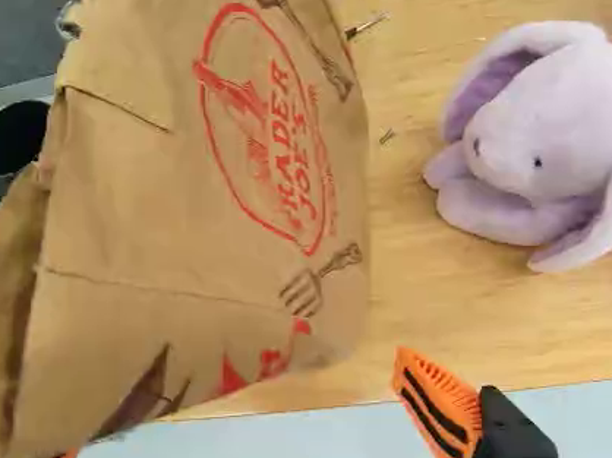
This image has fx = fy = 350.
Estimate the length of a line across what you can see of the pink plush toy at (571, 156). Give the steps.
True span: about 19.3 cm
Edge pixels: (564, 270), (580, 23)
Span in pixels = sqrt((580 - 564)^2 + (270 - 23)^2) = 248 px
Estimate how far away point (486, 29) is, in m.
0.484
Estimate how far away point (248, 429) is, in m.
1.039
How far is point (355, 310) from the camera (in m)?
0.346
